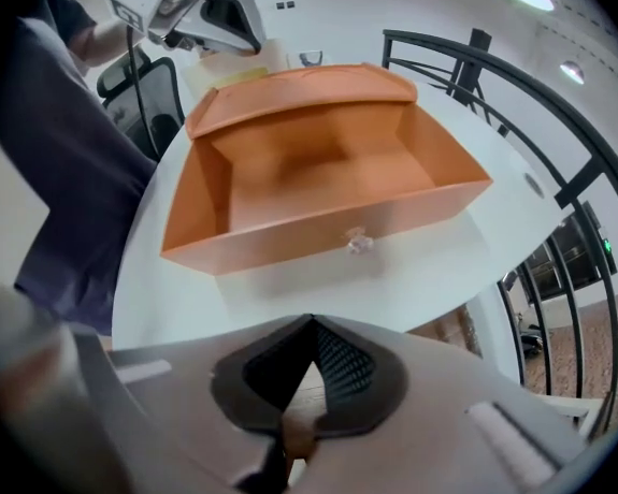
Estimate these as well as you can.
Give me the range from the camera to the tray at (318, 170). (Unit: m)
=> approx. 0.16 meters
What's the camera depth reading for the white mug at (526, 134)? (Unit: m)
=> no white mug in view
